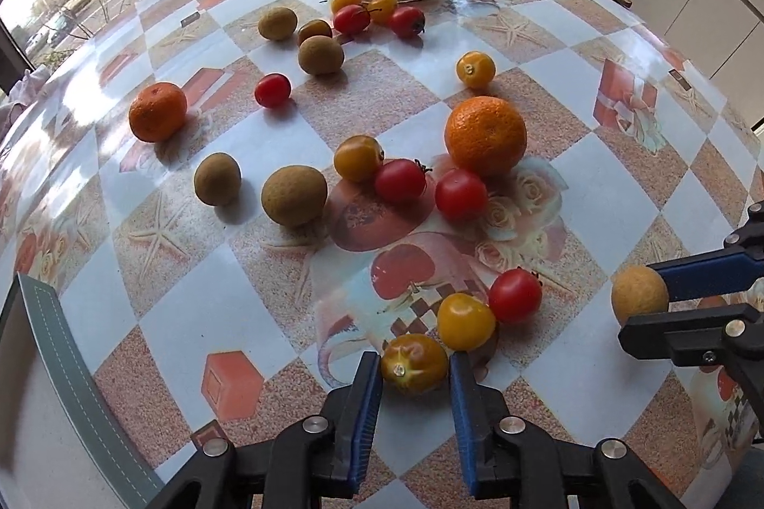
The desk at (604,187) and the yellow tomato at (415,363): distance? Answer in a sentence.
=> It comes to 13.6 centimeters.
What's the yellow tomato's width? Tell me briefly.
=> Something like 2.4 centimeters.
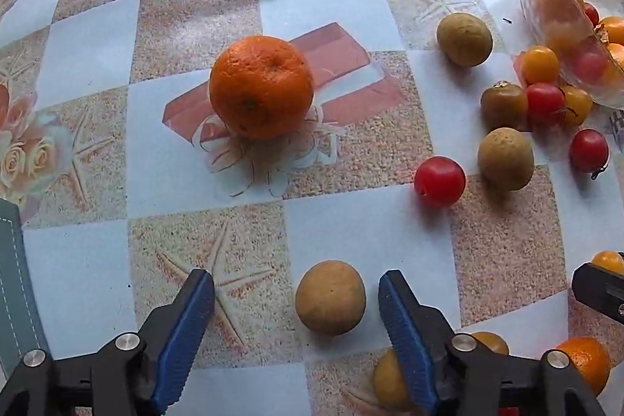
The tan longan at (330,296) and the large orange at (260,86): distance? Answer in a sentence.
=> It comes to 7.1 centimeters.
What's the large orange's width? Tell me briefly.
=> Something like 3.7 centimeters.
